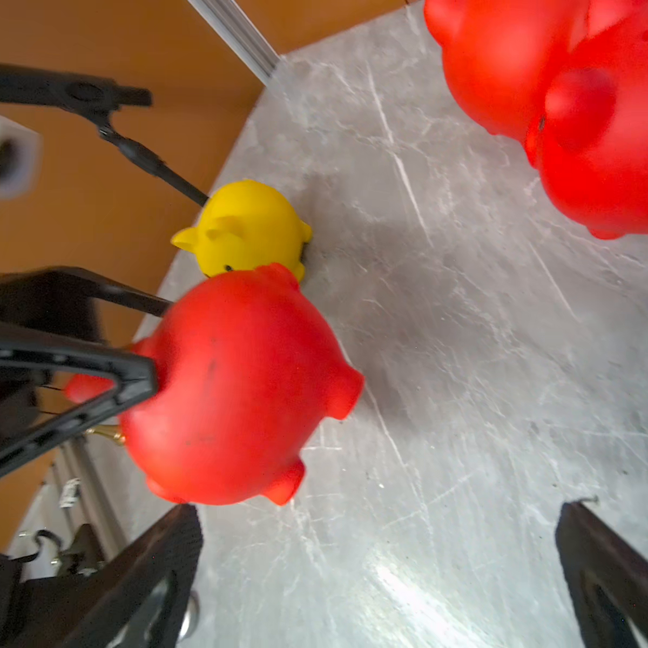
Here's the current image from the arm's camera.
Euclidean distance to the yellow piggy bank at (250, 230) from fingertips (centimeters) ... 30.8
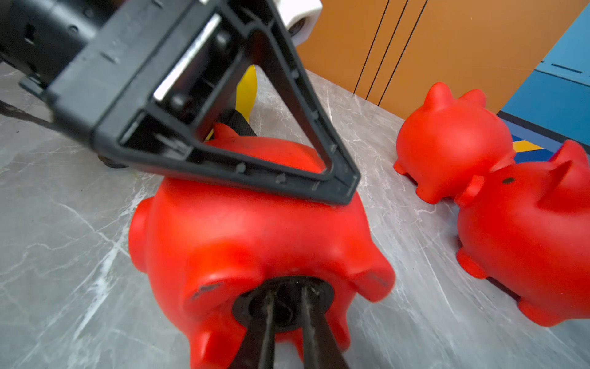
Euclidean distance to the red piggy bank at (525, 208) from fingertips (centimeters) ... 18.3
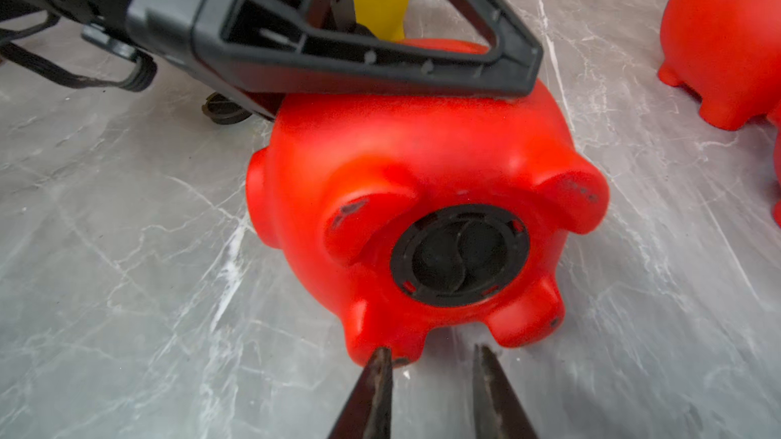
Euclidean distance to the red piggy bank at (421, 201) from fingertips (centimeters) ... 4.4
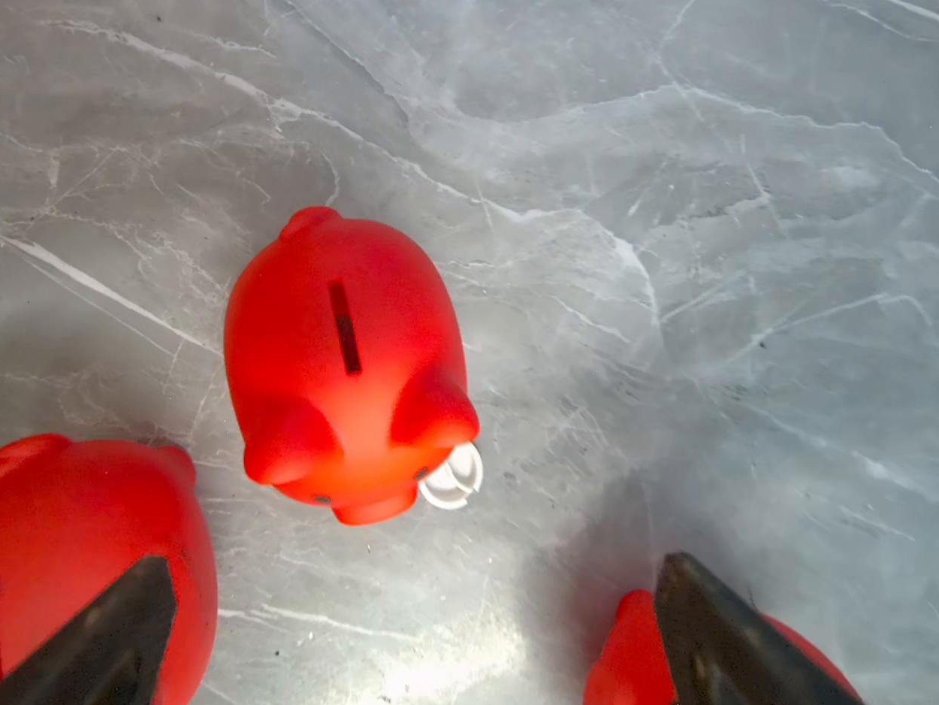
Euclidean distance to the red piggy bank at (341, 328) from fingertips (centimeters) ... 9.6
